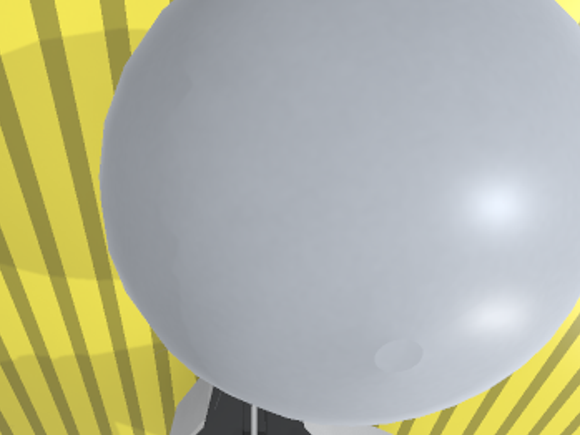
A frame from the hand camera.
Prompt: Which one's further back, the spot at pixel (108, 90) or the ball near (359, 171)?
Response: the spot at pixel (108, 90)

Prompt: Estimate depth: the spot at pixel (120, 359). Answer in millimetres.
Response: 111 millimetres

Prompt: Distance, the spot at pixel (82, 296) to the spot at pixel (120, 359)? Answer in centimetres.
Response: 3.3 centimetres

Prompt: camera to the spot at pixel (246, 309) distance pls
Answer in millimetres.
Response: 22 millimetres

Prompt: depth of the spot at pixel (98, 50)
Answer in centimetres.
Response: 6.6 centimetres

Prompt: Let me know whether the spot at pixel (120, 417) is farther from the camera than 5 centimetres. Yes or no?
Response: yes

